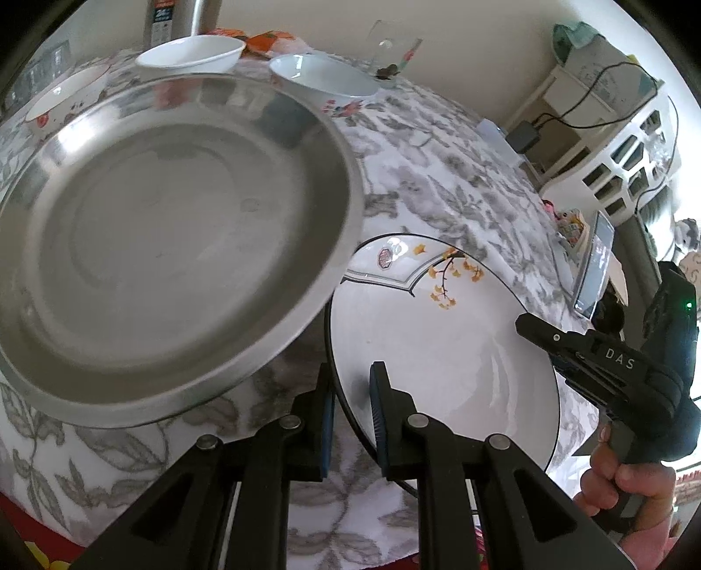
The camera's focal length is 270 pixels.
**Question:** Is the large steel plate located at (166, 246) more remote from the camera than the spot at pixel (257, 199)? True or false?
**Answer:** false

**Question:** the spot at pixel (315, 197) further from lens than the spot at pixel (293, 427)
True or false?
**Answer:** true

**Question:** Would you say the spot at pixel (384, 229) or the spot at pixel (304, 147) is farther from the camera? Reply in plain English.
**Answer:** The spot at pixel (384, 229) is the farther one.

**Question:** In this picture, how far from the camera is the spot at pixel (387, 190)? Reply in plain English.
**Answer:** 0.224 meters, roughly.

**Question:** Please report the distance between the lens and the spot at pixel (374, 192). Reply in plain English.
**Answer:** 0.217 meters.

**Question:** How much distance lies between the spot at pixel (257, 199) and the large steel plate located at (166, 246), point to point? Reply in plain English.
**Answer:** ~0.059 meters

